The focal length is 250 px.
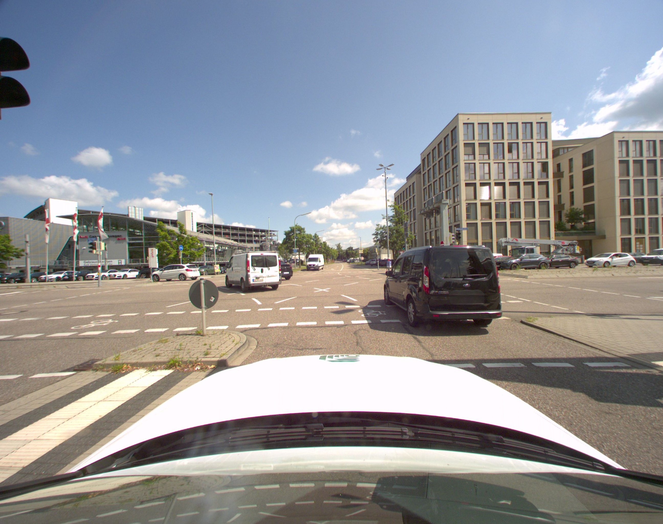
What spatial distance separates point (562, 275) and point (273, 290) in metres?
17.6

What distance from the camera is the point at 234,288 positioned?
1412 cm

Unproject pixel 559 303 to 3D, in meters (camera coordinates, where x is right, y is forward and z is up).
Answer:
(7.12, 7.91, -1.34)

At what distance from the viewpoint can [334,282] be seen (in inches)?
636

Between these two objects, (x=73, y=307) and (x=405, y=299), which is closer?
(x=405, y=299)

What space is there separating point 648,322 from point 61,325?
14281 mm

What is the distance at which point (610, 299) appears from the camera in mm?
8210

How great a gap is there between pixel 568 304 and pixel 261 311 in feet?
31.1

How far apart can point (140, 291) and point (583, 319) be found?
1937cm

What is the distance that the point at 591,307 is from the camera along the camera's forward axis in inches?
285

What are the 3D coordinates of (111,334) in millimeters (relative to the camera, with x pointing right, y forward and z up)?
(-5121, 5662, -1654)

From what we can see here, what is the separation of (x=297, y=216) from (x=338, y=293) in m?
32.0

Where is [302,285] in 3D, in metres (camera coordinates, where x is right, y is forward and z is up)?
(-2.00, 14.78, -1.45)

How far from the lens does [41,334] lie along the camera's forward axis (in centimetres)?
577

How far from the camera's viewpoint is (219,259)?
63572 millimetres

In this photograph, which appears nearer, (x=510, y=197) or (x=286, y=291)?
(x=286, y=291)

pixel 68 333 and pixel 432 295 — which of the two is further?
pixel 68 333

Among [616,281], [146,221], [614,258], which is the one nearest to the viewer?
[616,281]

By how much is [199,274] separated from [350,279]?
1492cm

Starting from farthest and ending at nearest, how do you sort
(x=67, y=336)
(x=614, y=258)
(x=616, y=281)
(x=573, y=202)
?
(x=573, y=202), (x=614, y=258), (x=616, y=281), (x=67, y=336)

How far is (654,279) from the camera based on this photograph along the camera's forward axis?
13.2 m

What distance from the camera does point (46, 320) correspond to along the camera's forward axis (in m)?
7.35

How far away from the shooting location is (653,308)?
6891 millimetres
